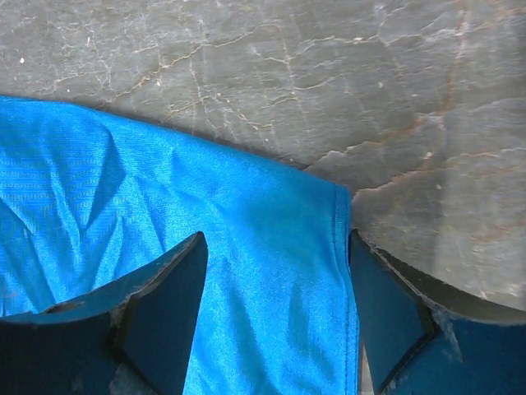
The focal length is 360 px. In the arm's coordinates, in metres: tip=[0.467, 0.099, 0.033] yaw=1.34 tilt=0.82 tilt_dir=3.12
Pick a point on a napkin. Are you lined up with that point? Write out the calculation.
Napkin: at (140, 197)
Going straight down, the gripper lands at: (287, 230)
Offset right in the picture: about -0.081 m
Offset up in the picture: about 0.014 m
Picture right, in the arm's axes = (cos(yaw), sin(yaw)) = (cos(1.34), sin(1.34)) = (0.229, 0.973)
Picture up, in the arm's axes = (-sin(yaw), cos(yaw)) = (-0.973, 0.229)
Move = offset right * picture right + offset up * picture up = -0.081 * (0.229, 0.973) + 0.014 * (-0.973, 0.229) = (-0.032, -0.076) m
Goal = tip + move = (0.467, 0.099) + (-0.032, -0.076) = (0.435, 0.023) m
Distance to move = sqrt((-0.032)^2 + (-0.076)^2) = 0.082 m
Lined up (within 0.02 m)? 0.082 >= 0.02, so no
